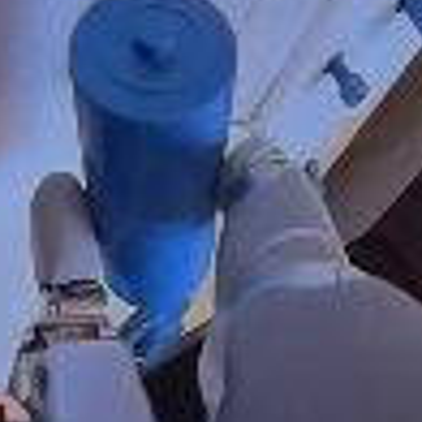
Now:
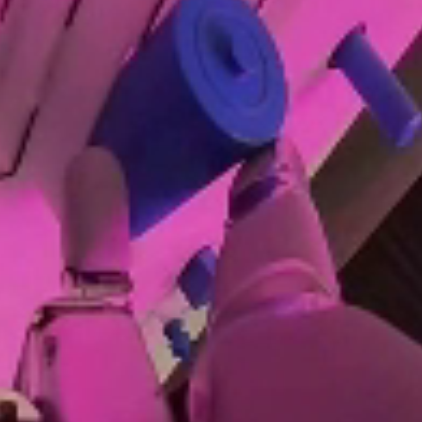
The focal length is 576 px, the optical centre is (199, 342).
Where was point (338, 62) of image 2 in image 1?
[404, 7]
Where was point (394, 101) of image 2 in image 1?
out of view
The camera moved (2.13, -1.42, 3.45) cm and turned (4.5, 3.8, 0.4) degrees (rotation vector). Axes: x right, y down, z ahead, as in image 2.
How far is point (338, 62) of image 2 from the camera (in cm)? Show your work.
In image 1: (404, 7)
Lens distortion: too large to triangulate
Estimated depth ≈ 22.7 cm
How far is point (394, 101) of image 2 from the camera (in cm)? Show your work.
In image 1: out of view, so can't triangulate
Estimated depth ≈ 21.4 cm
